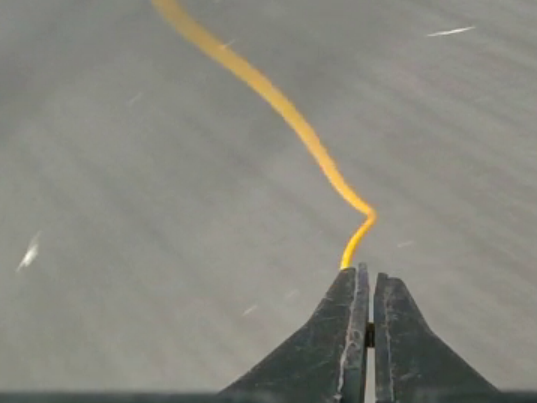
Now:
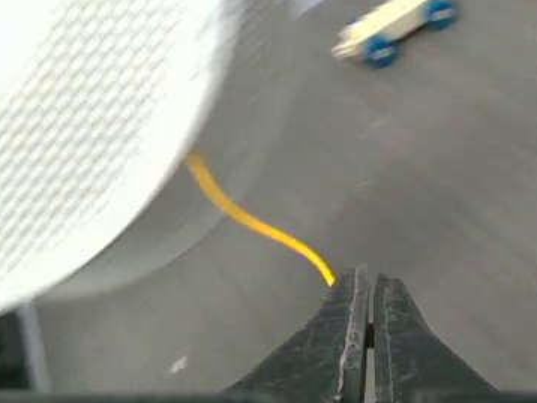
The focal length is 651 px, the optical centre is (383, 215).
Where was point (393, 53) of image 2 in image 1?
out of view
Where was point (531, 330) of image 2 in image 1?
[419, 164]
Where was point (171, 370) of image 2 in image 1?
[23, 262]
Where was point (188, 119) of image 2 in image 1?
out of view
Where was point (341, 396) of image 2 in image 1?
on the gripper
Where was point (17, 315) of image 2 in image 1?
out of view
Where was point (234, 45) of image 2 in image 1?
out of view
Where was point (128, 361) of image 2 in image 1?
out of view
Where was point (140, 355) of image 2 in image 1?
out of view
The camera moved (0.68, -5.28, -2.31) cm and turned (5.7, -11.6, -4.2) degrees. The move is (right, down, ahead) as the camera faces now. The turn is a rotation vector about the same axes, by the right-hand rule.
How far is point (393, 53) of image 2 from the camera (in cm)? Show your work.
Same point in image 1: out of view, so can't triangulate
Depth by eye ≈ 57.9 cm
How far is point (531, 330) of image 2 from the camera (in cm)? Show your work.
Same point in image 1: (419, 164)
Lens distortion: small
Corrected for the turn = (419, 164) rotated by (-5.7, 11.6, 4.2) degrees = (556, 236)
Disparity in y = 236 − 330 = -94 px
Pixels from centre = 236 − 215 = 21 px
Depth = (focal length × move down − pixels from centre × move ahead) / disparity = (651 × (-5.28) − 21 × (-2.31)) / (-94) = (-3437.28 − (-48.51)) / (-94) = -3388.77 / (-94) = 36.1 cm
